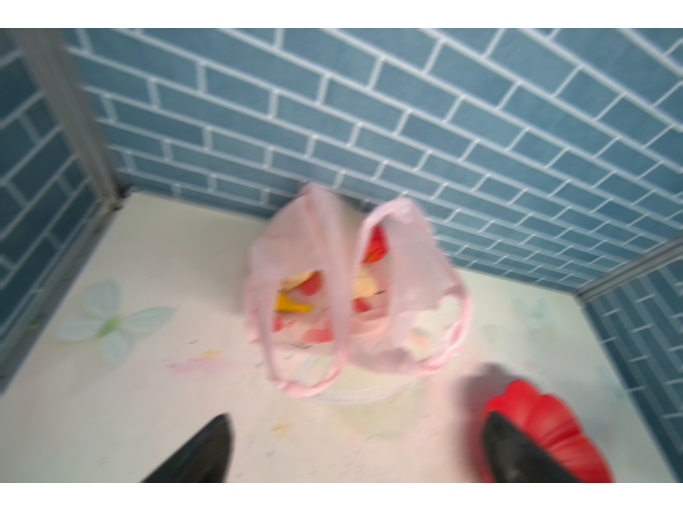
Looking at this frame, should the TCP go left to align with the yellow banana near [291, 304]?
yes
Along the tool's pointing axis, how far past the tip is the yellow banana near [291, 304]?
29.5 centimeters
